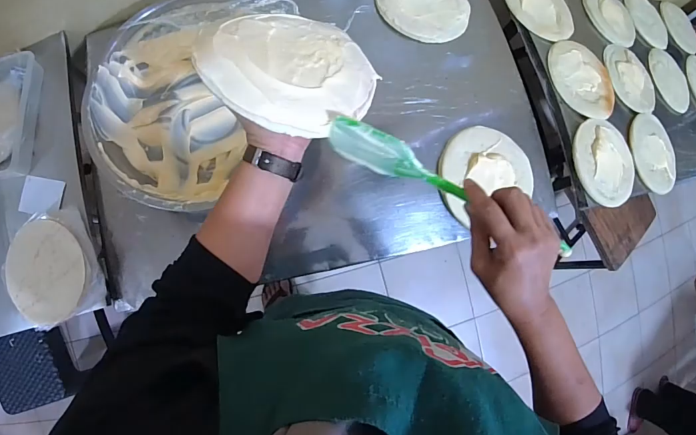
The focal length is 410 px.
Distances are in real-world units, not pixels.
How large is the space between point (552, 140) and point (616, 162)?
337mm

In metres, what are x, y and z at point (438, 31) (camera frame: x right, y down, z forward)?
(0.192, -0.377, 0.758)

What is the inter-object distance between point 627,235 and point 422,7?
899 millimetres

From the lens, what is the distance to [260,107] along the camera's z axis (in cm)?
35.0

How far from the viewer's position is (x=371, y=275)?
1.433m

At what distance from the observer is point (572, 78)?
0.789 metres

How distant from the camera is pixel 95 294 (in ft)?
1.890

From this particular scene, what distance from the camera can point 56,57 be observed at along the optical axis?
2.057 feet

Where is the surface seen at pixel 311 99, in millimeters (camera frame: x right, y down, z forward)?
(-33, -112, 375)

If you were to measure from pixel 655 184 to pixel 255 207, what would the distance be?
95.6 centimetres

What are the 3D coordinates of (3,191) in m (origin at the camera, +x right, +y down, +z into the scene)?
(-0.675, -0.066, 0.598)

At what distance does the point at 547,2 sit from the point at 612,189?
461 mm

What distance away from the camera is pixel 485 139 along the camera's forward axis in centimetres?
73.0

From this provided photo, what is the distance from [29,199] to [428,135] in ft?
2.479

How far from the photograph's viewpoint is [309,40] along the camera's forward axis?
1.385 ft

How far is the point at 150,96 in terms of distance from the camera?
677mm

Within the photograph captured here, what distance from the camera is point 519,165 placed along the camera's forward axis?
0.733m
